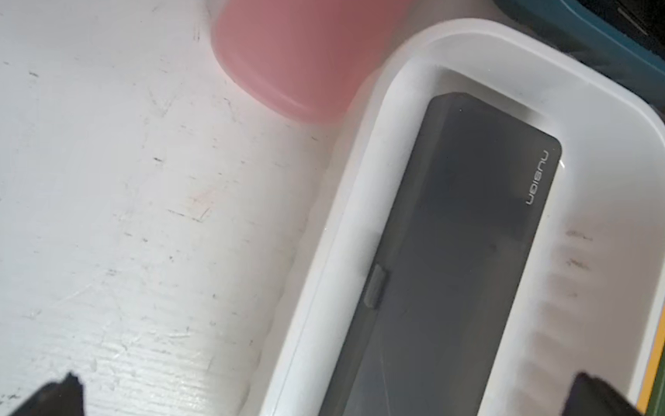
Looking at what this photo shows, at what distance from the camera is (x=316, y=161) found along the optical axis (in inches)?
10.40

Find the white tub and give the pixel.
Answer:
[316,296]

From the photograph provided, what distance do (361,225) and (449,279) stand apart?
49 mm

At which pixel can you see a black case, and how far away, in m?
[435,321], 0.264 m

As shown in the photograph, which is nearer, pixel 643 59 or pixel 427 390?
pixel 643 59

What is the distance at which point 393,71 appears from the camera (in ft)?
0.655

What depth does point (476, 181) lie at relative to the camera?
0.259 meters

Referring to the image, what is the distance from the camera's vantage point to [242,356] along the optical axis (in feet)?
0.885

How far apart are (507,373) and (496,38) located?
18.0 centimetres

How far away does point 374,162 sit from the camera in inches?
10.62

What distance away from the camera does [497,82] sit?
25.9cm

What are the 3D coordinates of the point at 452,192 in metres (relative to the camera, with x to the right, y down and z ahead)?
(0.058, -0.009, 0.257)

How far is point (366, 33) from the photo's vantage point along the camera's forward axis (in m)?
0.245

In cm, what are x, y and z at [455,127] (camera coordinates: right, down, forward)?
(6.0, -3.8, 25.2)

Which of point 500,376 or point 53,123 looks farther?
point 500,376

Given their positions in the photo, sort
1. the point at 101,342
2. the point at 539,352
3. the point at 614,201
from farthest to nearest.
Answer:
the point at 539,352, the point at 614,201, the point at 101,342

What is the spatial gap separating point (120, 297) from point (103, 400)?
0.044m

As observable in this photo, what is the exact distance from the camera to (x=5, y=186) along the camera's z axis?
228 millimetres

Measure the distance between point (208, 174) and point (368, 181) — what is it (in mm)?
80
